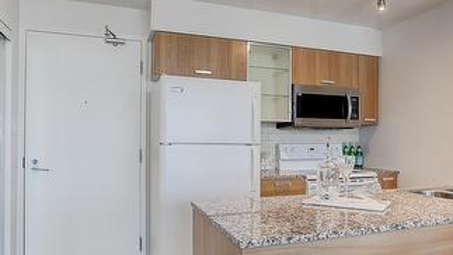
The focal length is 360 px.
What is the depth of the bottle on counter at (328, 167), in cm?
162.5
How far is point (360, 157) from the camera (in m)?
4.143
